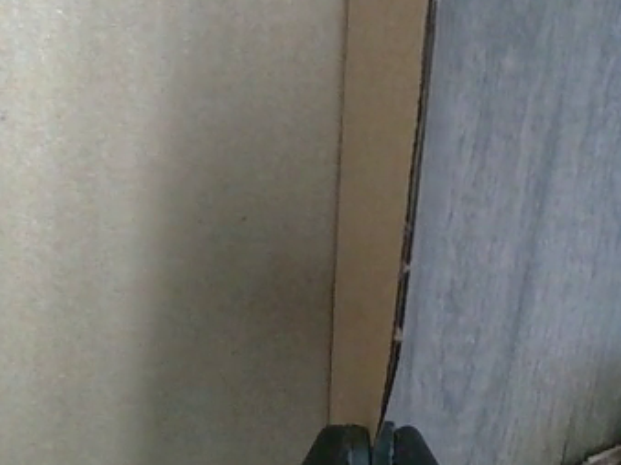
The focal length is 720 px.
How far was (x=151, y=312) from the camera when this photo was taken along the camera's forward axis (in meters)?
0.17

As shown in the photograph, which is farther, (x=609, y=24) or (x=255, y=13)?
(x=609, y=24)

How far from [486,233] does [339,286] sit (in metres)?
0.06

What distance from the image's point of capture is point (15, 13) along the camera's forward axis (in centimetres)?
14.1

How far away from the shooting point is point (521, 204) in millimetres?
235

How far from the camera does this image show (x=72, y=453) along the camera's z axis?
6.44 inches

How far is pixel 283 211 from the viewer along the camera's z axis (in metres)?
0.18

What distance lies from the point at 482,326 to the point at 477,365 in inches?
0.52

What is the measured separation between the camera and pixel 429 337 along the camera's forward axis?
22.1cm

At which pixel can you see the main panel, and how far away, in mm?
(48, 193), 150 mm

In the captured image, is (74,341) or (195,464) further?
(195,464)

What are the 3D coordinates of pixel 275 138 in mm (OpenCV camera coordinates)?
(-8, -23, 178)

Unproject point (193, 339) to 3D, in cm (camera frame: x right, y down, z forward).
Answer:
(-2.8, 2.6, 17.5)

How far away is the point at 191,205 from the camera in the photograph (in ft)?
0.55

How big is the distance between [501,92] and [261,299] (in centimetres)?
10.1

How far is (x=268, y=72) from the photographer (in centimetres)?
17.4

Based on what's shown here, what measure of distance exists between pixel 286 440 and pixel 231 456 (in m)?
0.02

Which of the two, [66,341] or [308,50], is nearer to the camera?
[66,341]
